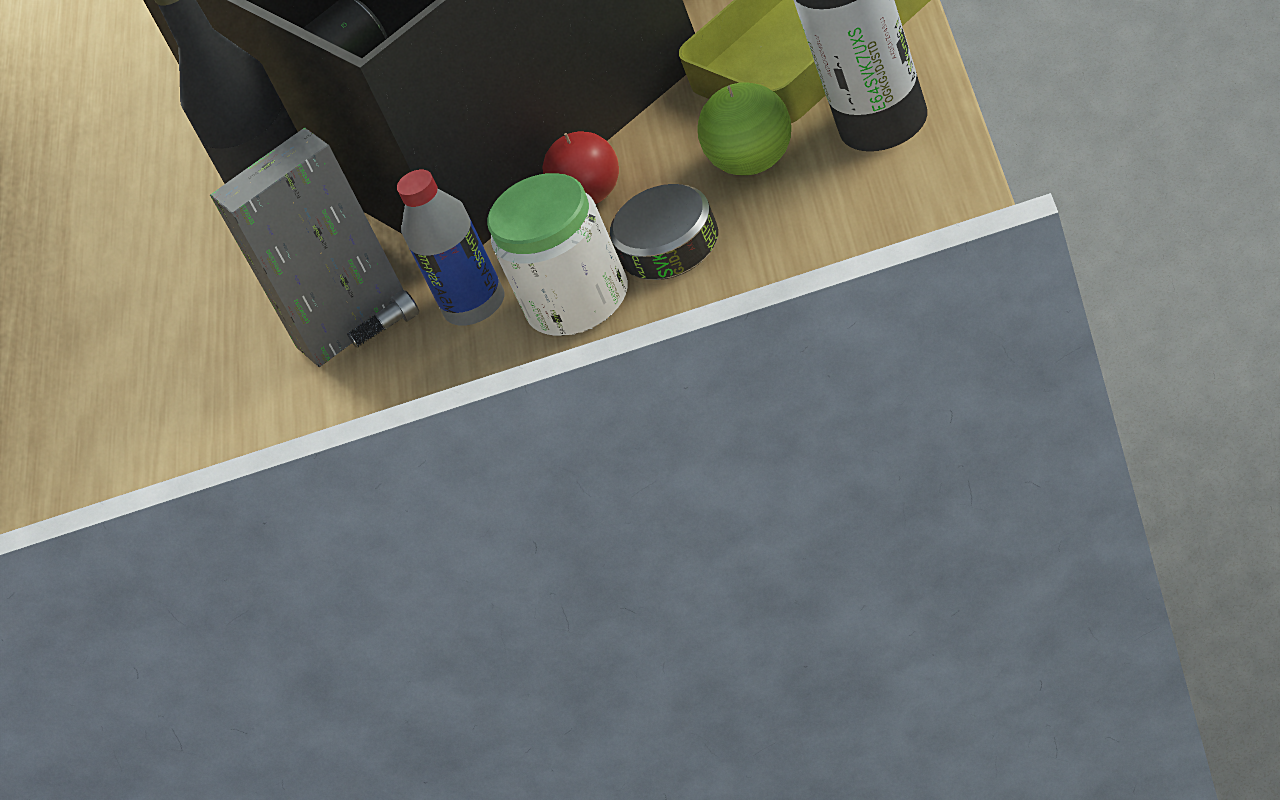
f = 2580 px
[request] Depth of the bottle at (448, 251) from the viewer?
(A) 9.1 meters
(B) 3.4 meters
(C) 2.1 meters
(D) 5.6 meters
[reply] (C)
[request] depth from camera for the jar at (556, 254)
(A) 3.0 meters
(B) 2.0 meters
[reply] (B)
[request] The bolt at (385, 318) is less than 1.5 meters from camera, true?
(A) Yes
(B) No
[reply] (B)
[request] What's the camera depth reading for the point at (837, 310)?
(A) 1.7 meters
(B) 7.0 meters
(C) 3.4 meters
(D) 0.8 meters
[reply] (A)
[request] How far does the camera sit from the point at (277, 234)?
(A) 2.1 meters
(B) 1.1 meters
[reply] (A)
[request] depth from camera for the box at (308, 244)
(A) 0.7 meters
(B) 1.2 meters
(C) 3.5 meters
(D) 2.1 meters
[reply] (D)
